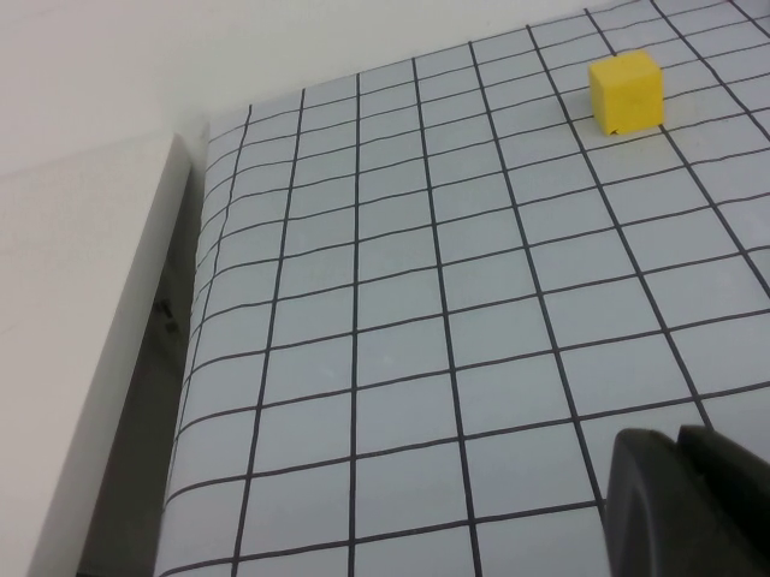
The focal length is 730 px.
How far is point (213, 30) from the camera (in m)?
0.614
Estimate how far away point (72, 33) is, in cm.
60.9
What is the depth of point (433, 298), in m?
0.387
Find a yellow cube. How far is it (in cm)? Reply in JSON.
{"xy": [627, 91], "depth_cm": 44.0}
